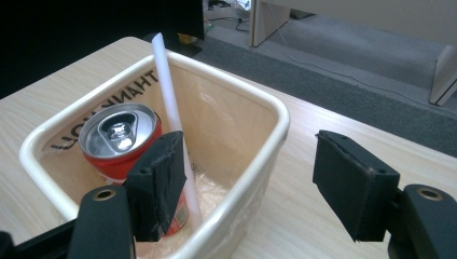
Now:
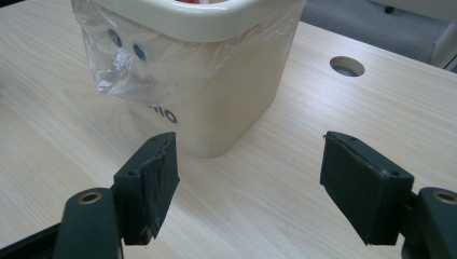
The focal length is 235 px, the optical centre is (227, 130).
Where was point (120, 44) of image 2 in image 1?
hidden
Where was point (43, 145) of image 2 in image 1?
out of view
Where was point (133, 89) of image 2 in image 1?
out of view
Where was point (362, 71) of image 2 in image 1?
hidden
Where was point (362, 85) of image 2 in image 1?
hidden
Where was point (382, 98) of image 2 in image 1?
hidden
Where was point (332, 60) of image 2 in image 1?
hidden
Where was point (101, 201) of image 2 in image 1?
on the gripper
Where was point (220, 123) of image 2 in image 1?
out of view
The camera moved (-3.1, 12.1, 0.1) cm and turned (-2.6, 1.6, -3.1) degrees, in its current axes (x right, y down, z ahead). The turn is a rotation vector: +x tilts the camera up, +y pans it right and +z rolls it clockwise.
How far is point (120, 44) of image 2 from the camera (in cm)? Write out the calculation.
Same point in image 1: hidden, so can't triangulate
Depth: about 16.6 cm
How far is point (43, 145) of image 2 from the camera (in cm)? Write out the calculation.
Same point in image 1: out of view, so can't triangulate
Depth: about 23.7 cm
